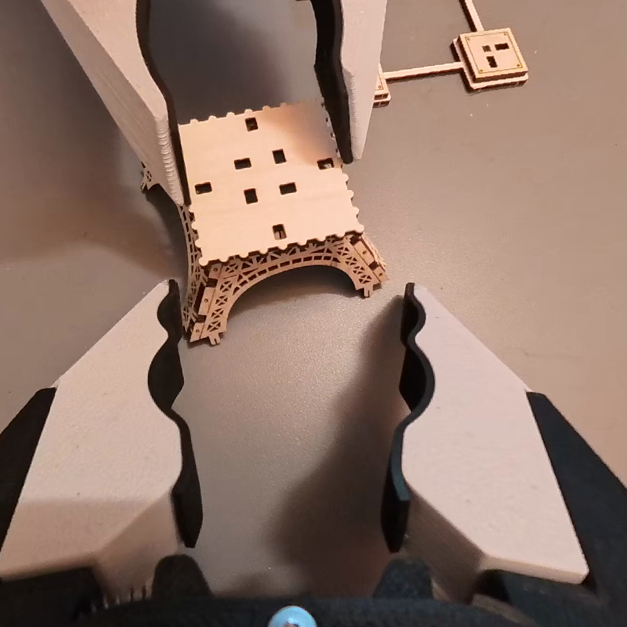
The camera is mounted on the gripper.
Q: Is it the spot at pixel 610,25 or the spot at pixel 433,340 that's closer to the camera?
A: The spot at pixel 433,340
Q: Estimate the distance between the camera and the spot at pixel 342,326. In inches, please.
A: Around 6.0 inches
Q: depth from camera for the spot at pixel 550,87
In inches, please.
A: Around 7.6 inches
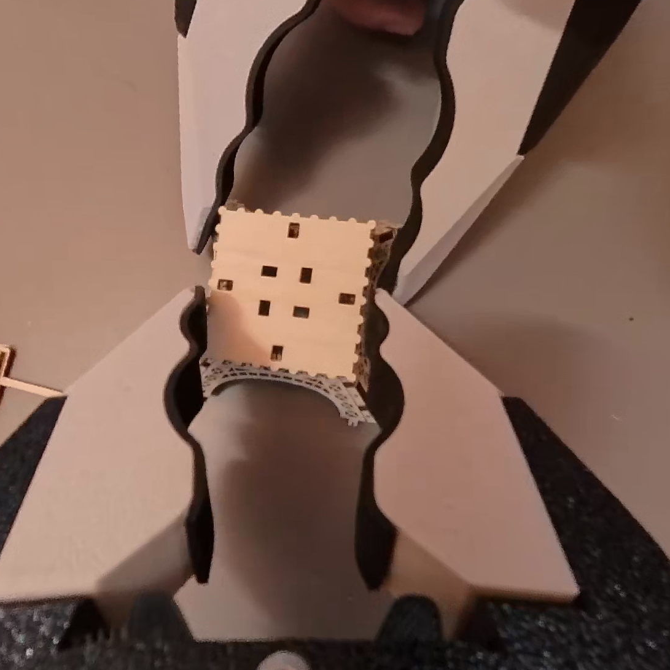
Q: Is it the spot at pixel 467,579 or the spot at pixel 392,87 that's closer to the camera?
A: The spot at pixel 467,579
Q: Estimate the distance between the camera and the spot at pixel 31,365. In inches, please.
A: Around 6.7 inches
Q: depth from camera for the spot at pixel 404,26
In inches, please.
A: Around 6.9 inches
